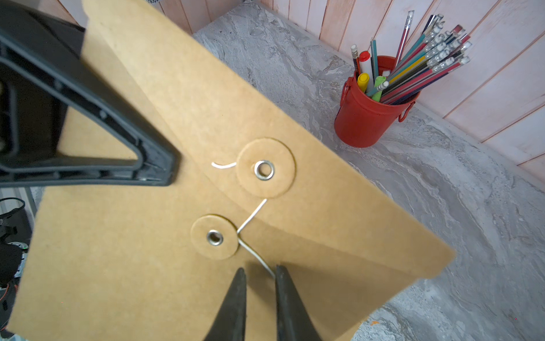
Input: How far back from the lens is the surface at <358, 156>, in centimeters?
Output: 38.7 cm
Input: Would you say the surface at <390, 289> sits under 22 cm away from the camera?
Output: Yes
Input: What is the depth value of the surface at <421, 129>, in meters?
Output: 0.406 m
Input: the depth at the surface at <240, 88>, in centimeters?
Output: 7.7 cm
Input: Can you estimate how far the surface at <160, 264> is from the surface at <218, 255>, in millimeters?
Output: 35 mm
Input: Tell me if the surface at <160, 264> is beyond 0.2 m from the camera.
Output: No
